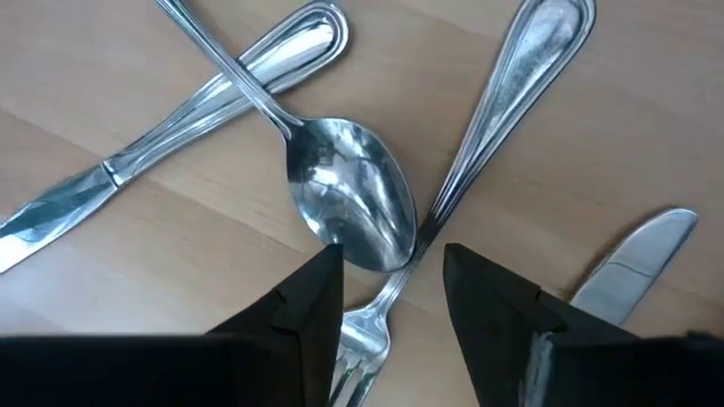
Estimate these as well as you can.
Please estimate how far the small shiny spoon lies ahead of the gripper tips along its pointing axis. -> 1.7cm.
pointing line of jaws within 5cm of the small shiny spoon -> Yes.
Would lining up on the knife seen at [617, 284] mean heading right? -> Yes.
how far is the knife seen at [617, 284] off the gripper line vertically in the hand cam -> 1.1cm down.
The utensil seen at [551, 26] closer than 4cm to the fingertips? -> No.
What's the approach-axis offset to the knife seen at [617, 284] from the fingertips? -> 0.7cm.
